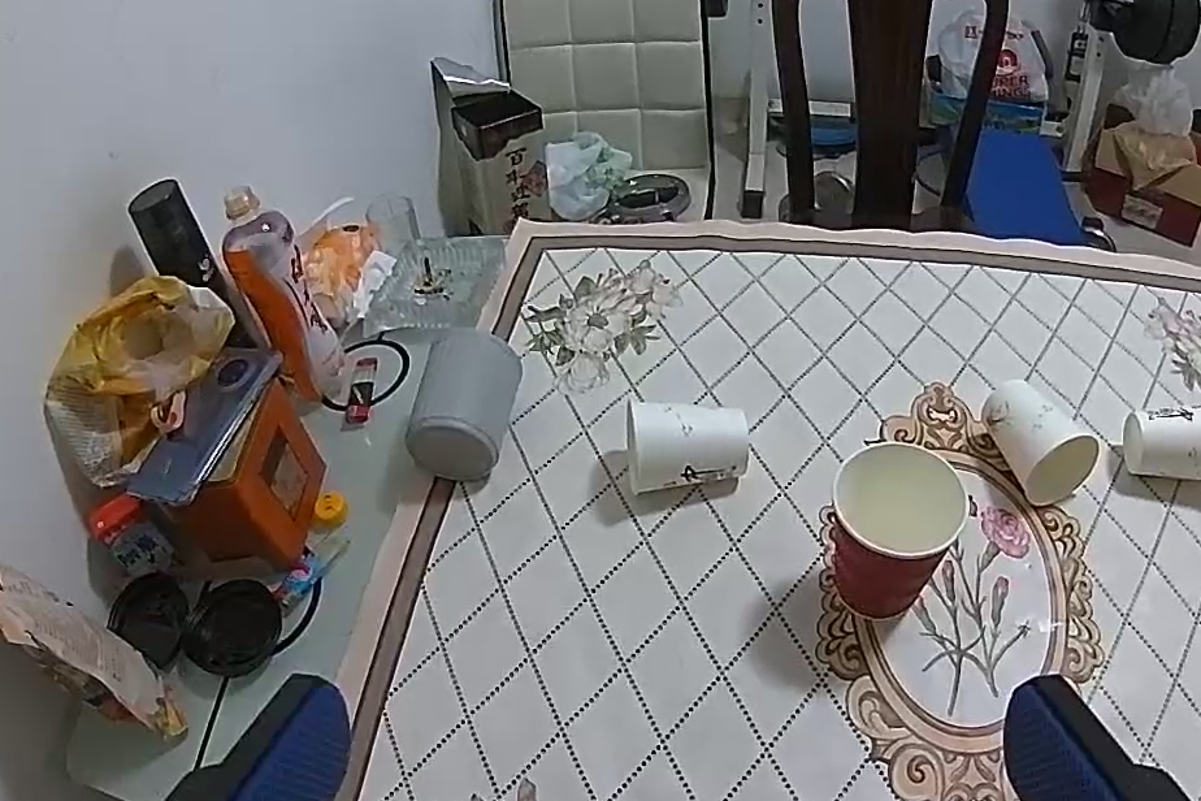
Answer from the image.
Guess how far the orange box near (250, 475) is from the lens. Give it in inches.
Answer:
22.0 in
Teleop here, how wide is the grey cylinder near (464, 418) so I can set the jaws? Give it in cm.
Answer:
8.2 cm
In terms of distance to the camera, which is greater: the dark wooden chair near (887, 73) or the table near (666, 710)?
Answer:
the dark wooden chair
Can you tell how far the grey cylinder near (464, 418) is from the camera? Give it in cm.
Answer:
62.7 cm
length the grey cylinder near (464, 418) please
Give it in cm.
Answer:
13.3 cm
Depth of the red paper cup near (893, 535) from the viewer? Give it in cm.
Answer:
49.6 cm
